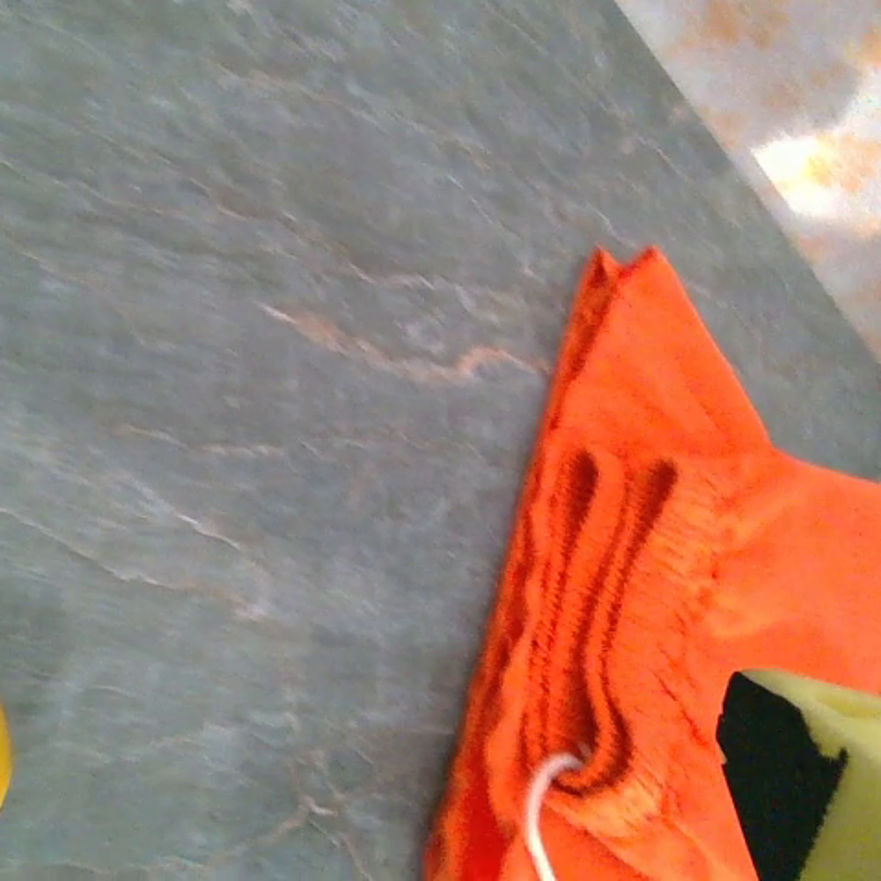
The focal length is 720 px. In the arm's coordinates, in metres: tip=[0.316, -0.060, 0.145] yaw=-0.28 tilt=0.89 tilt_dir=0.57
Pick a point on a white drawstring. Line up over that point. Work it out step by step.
White drawstring: at (557, 762)
Going straight down, the gripper lands at: (56, 639)
Gap right in the picture ≈ 0.177 m
Gap up in the picture ≈ -0.054 m
Picture right, in the arm's axes = (cos(yaw), sin(yaw)) = (cos(-0.28), sin(-0.28)) = (0.961, -0.276)
Picture up, in the arm's axes = (-sin(yaw), cos(yaw)) = (0.276, 0.961)
Move = gap right × picture right + gap up × picture up = 0.177 × (0.961, -0.276) + (-0.054) × (0.276, 0.961) = (0.155, -0.101) m
Target = tip + move = (0.316, -0.060) + (0.155, -0.101) = (0.471, -0.161) m
Length of the move = √(0.155² + (-0.101)²) = 0.185 m
Lined up already (within 0.02 m)? 0.185 ≥ 0.02, so no
